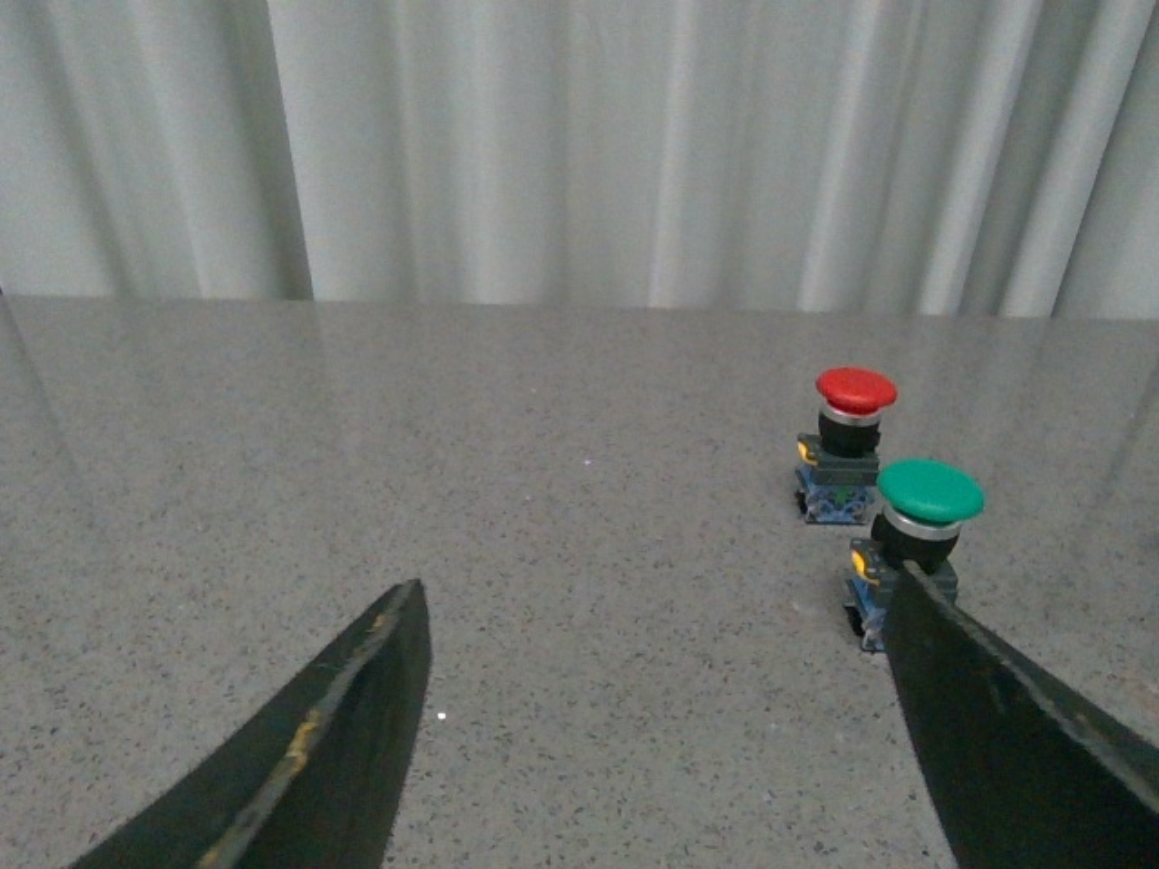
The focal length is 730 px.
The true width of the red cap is 3.6 centimeters.
